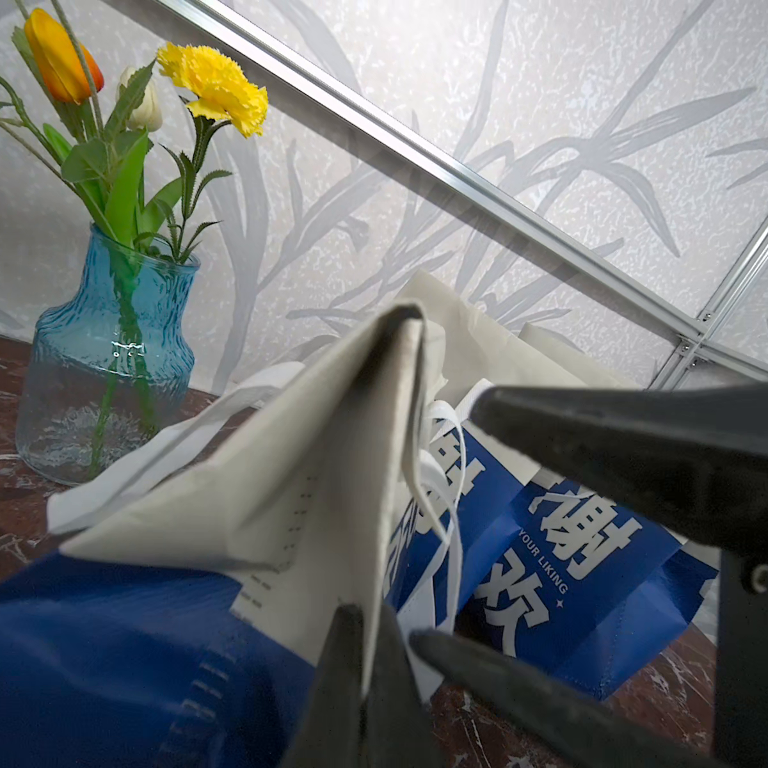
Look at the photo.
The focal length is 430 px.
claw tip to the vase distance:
323 millimeters
